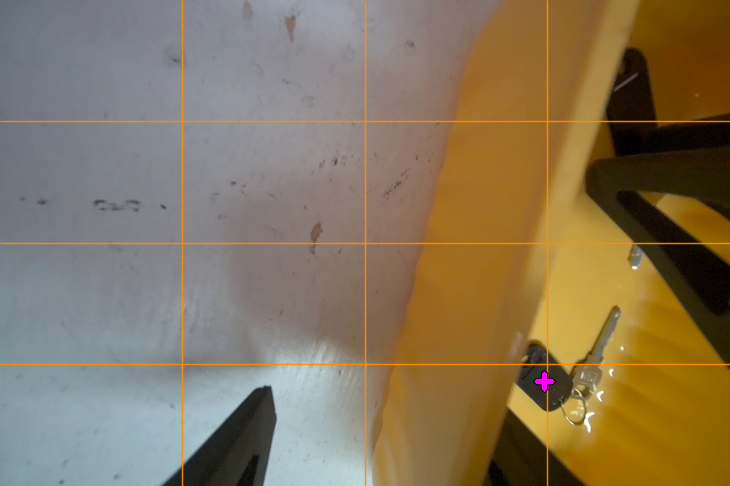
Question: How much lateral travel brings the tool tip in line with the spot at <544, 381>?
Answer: Looks like 0.091m to the right.

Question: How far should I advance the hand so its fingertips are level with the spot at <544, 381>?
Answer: 0.038m or so.

